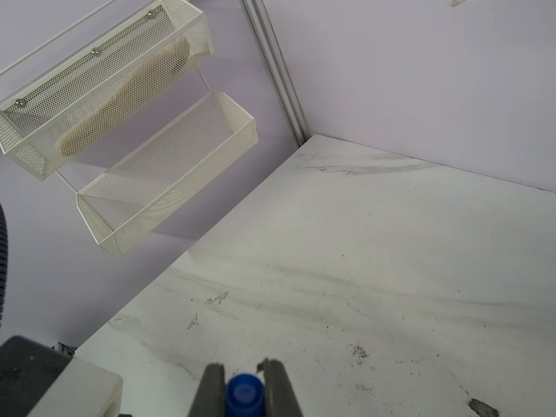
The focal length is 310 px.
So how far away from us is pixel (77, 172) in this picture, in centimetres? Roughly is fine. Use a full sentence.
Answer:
In camera coordinates, pixel (77, 172) has a depth of 52cm.
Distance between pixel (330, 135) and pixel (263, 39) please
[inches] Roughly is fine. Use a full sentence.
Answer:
The segment joining pixel (330, 135) and pixel (263, 39) has a length of 10in.
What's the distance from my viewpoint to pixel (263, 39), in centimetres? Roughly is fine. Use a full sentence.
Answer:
The distance between the lens and pixel (263, 39) is 65cm.
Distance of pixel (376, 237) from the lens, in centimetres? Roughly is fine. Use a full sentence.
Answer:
Pixel (376, 237) has a depth from the camera of 49cm.
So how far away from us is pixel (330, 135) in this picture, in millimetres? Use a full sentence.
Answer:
The camera sees pixel (330, 135) at a depth of 724mm.
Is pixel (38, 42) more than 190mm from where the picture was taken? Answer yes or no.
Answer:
Yes.
